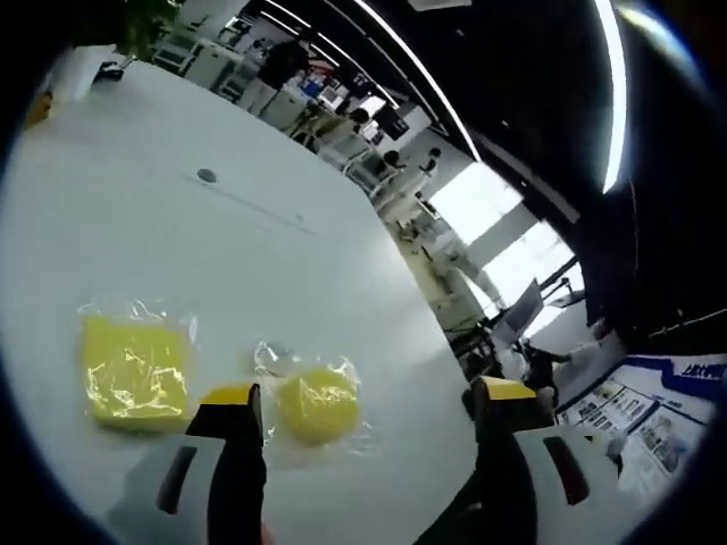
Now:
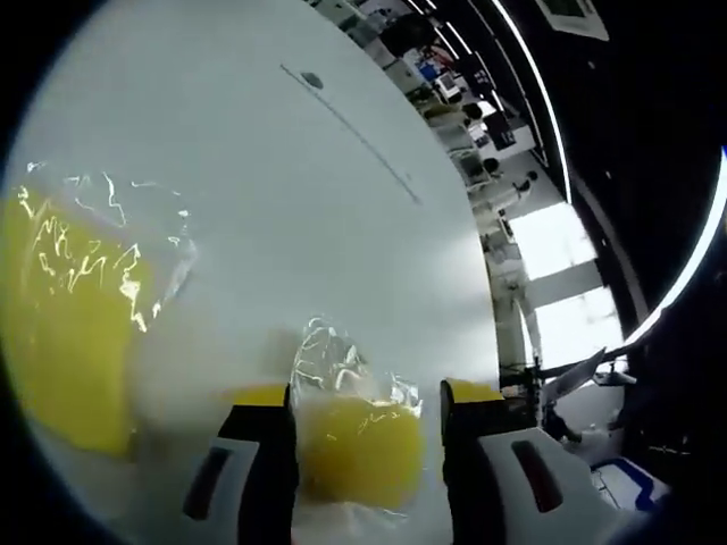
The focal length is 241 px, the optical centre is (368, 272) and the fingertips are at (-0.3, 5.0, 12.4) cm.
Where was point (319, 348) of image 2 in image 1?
[271, 355]
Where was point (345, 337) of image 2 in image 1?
[287, 346]
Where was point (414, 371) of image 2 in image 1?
[363, 358]
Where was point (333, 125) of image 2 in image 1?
[234, 210]
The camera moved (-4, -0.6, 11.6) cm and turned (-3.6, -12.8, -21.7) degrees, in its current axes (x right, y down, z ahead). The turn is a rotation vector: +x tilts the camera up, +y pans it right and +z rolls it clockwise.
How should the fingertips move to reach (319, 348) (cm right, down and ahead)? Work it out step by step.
Same point in image 1: (271, 355)
Lens distortion: too large to triangulate
Depth by eye ≈ 14.8 cm
Right of the camera ≈ -3.2 cm
Down from the camera ≈ 4.9 cm
From the fingertips = (right, down, depth) − fingertips = (-3.2, 4.9, 14.8) − (-0.3, 5.0, 12.4) = (-2.9, -0.1, 2.4) cm
Between the fingers? no
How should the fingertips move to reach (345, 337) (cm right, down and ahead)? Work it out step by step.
Same point in image 1: (287, 346)
Lens distortion: too large to triangulate
Depth by eye ≈ 17.0 cm
Right of the camera ≈ -1.7 cm
Down from the camera ≈ 4.8 cm
From the fingertips = (right, down, depth) − fingertips = (-1.7, 4.8, 17.0) − (-0.3, 5.0, 12.4) = (-1.4, -0.2, 4.6) cm
Between the fingers? no
